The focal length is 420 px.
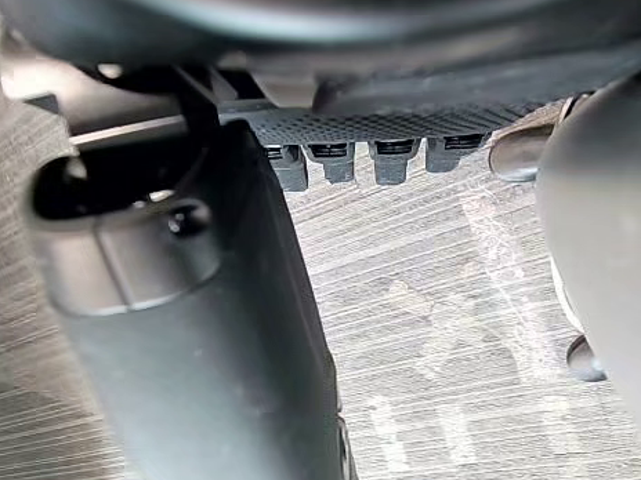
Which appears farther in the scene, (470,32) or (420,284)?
(420,284)

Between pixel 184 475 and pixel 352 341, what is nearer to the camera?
pixel 184 475

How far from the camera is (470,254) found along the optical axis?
0.630m

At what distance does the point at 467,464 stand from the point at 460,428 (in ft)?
0.233

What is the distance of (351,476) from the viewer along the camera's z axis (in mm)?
91

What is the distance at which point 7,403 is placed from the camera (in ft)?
3.825

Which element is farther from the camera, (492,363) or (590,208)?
(492,363)

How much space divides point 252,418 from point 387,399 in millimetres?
732

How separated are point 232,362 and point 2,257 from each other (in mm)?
1246

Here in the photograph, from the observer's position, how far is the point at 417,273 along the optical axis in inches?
26.31

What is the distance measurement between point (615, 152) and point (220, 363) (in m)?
0.094

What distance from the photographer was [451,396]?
689 millimetres

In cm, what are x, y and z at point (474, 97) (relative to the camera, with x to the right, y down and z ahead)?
(2.6, -2.4, 7.0)

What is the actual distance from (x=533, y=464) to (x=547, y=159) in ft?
2.387

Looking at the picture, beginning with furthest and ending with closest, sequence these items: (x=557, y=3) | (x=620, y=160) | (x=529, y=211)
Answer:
(x=529, y=211) → (x=620, y=160) → (x=557, y=3)

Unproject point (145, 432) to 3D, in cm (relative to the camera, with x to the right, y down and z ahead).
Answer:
(-2.5, 2.8, 6.2)

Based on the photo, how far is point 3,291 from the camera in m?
1.085

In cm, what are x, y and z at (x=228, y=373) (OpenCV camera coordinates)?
(-1.3, 1.9, 6.1)

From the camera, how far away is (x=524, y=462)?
66.3 cm

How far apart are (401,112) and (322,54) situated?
0.089ft

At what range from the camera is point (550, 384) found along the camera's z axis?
62.2cm

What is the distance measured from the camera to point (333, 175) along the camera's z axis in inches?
5.90

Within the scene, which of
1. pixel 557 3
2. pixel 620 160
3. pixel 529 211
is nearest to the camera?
pixel 557 3
